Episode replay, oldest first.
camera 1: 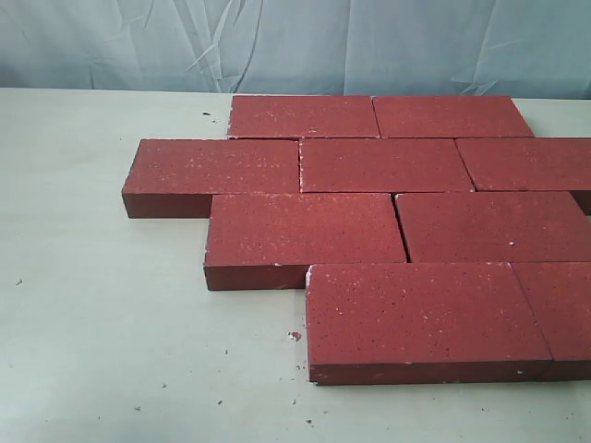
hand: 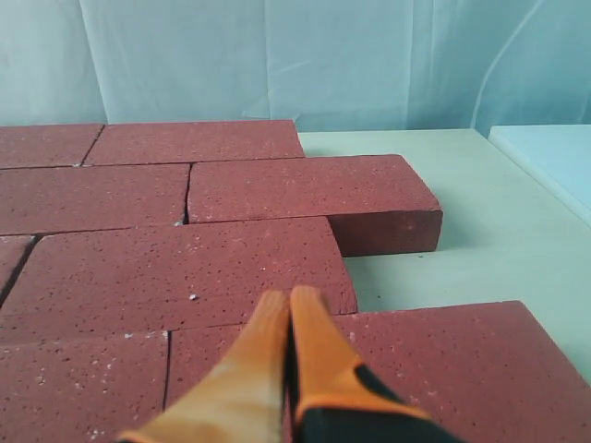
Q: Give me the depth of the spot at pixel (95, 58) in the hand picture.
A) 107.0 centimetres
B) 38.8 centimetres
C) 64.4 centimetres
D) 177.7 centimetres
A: C
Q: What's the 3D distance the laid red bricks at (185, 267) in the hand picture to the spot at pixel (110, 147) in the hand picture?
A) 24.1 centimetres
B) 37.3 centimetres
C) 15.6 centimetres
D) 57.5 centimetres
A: A
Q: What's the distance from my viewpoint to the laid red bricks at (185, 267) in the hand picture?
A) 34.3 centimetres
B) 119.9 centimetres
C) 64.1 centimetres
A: A
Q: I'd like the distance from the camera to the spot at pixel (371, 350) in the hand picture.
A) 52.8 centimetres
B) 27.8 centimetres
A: B
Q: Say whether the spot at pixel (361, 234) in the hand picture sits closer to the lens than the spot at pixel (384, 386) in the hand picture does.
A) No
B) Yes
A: A
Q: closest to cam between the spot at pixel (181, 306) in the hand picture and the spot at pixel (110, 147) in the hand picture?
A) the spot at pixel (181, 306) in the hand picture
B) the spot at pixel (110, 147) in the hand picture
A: A
